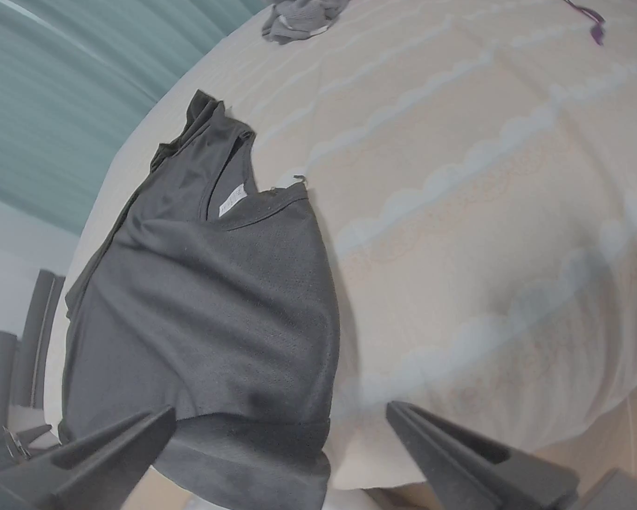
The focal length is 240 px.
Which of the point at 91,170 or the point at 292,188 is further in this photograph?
the point at 91,170

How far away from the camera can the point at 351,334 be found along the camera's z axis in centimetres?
11.4

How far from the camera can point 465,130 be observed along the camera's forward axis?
0.432ft

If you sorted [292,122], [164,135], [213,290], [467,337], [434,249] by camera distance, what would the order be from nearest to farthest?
[467,337] → [434,249] → [213,290] → [292,122] → [164,135]

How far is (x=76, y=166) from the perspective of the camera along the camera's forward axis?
1267 mm

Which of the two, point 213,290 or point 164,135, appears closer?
point 213,290

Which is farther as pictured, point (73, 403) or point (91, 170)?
point (91, 170)

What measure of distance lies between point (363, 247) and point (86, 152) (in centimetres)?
218.6

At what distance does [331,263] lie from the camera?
0.136 metres

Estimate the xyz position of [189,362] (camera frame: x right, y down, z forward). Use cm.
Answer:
(-8.7, 7.3, 14.0)

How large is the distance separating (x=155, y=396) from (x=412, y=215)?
0.233 m

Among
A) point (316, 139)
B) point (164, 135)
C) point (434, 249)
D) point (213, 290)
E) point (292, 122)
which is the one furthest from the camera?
point (164, 135)

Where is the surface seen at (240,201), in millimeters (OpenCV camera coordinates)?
(-62, -44, 189)

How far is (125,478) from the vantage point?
0.039 metres

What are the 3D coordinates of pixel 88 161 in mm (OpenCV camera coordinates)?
(-1701, -800, 1297)

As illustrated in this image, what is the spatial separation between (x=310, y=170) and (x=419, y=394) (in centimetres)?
15.4

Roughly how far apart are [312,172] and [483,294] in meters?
0.132

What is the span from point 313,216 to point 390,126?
85 millimetres

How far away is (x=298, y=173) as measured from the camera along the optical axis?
0.180 metres

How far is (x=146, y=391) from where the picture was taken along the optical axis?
15.9 cm

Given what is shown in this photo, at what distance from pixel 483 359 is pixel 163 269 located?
10.14 inches

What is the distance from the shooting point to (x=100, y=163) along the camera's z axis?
136.1 centimetres

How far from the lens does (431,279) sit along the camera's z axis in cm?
10.9
